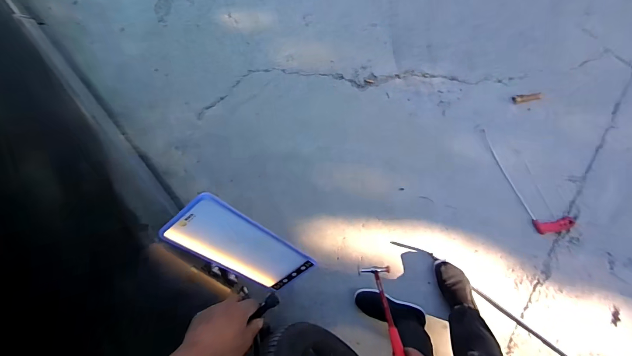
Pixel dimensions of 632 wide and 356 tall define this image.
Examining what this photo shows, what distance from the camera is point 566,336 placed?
40.99 inches

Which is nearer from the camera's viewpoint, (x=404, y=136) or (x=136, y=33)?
(x=404, y=136)

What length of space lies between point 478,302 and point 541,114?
2.245 feet

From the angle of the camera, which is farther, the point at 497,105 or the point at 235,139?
the point at 235,139

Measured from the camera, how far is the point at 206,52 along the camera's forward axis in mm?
1324

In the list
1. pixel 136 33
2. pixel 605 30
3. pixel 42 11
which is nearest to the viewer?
pixel 605 30

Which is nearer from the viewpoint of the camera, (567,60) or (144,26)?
(567,60)

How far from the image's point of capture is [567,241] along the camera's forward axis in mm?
1055

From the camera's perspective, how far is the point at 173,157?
1311 mm

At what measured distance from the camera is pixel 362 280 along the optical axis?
3.770ft

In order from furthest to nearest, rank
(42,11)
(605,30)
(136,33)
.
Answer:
1. (42,11)
2. (136,33)
3. (605,30)

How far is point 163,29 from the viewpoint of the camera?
1352 millimetres

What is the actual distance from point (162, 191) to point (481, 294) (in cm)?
109.8

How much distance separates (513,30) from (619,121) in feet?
1.529

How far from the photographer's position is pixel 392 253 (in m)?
1.153

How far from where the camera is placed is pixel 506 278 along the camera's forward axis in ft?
3.559

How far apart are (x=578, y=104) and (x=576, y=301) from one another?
66.1 cm

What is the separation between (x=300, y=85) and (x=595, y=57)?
40.93 inches

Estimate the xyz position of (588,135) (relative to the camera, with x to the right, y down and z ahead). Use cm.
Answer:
(92.5, -14.5, 107.2)

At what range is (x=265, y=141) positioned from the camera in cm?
132.5

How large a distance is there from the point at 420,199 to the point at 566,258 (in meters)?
0.505

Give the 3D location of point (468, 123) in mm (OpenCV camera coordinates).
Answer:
(543, -192, 1125)

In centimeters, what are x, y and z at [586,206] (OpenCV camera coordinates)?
(90.3, 9.5, 105.3)
